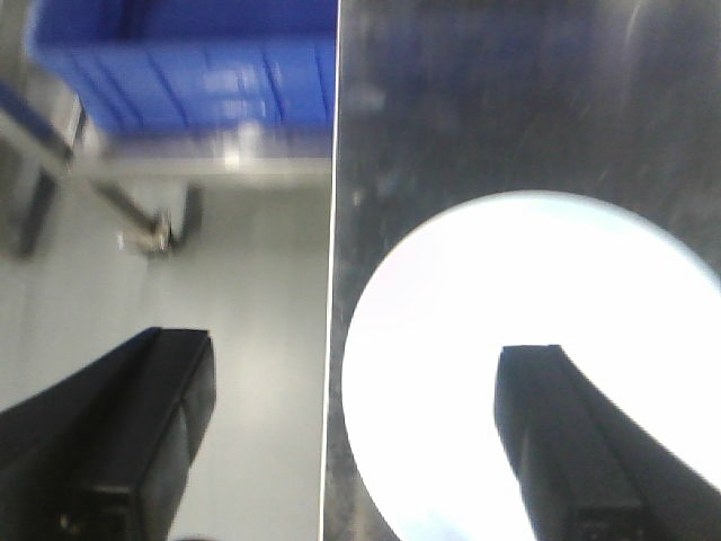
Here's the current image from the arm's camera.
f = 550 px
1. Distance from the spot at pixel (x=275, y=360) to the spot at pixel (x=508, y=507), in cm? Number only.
91.7
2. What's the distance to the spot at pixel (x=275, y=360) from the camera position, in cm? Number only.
112.9
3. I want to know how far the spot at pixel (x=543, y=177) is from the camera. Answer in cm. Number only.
30.9
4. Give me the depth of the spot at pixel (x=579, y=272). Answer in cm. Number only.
27.5
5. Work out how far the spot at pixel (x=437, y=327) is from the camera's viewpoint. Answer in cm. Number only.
27.9
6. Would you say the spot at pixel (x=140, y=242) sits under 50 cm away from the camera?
no
